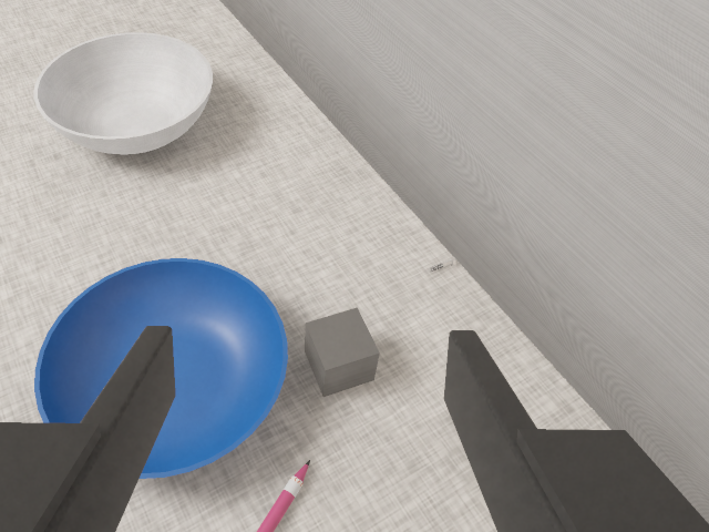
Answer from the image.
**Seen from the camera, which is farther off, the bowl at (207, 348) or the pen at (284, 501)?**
the bowl

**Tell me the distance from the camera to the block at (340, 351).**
0.399 m

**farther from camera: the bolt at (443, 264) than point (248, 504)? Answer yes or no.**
yes

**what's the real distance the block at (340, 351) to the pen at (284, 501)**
0.096 m

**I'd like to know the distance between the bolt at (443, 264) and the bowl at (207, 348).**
0.192 m

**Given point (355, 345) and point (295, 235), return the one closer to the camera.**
point (355, 345)

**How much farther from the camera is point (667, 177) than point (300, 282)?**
0.175 m

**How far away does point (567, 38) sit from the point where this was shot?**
0.687 m

